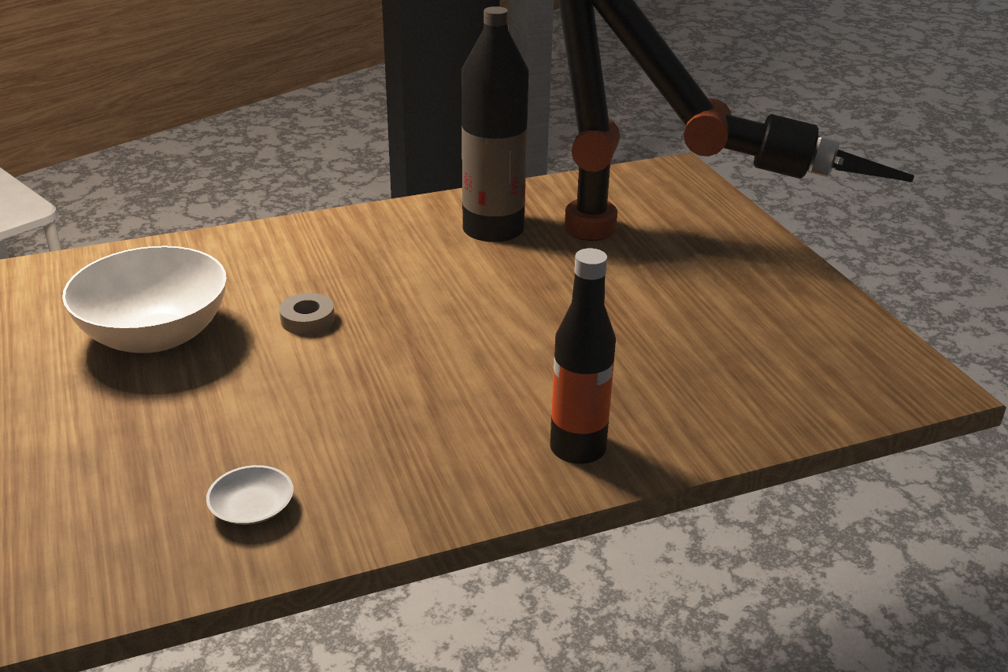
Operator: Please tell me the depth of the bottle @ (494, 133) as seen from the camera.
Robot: Roughly 144 centimeters.
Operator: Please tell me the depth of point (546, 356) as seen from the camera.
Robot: Roughly 130 centimeters.
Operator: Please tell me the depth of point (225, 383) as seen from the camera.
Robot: Roughly 125 centimeters.
